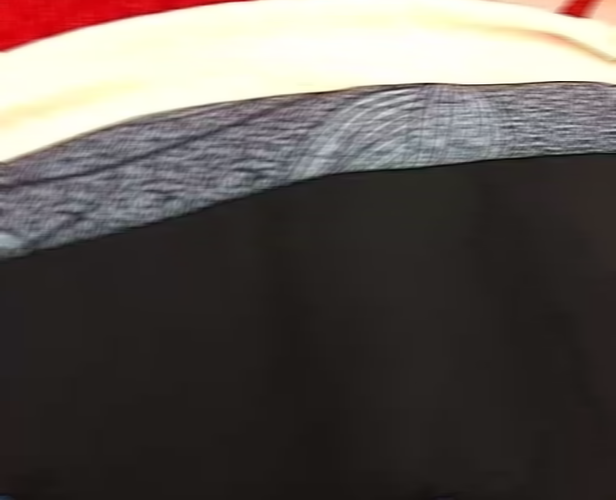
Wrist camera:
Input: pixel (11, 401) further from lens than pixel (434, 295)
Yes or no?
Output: no
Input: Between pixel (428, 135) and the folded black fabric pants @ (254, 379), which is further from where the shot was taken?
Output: pixel (428, 135)
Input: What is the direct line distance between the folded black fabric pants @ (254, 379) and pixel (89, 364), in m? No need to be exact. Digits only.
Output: 0.04
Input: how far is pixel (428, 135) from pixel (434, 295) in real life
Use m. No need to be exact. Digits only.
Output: 0.05
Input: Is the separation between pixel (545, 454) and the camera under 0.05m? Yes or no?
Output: no
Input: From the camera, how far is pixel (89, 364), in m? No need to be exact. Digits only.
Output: 0.12
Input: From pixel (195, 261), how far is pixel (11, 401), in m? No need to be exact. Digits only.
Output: 0.06
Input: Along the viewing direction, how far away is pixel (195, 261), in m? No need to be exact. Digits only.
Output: 0.13
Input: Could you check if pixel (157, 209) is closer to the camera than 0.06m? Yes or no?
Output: no
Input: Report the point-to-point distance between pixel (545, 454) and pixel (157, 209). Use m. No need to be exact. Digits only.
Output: 0.13
